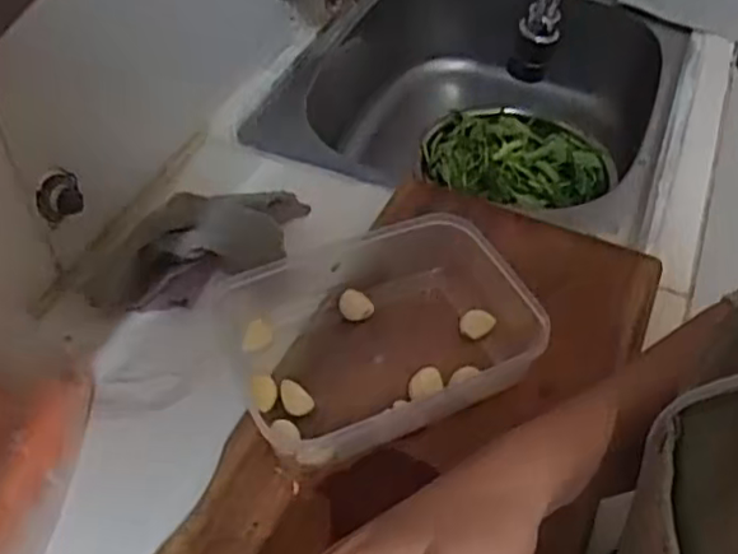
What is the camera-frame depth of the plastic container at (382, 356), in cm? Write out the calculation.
Edges: (248, 414), (538, 300)
Physical size across the line of sight ≈ 20.9 cm
Apparent size = √((538 - 248)² + (414 - 300)²) = 312 px
Focal length ≈ 760 px
Distance = focal length · physical size / apparent size = 760 · 20.9 / 312 = 50.9 cm
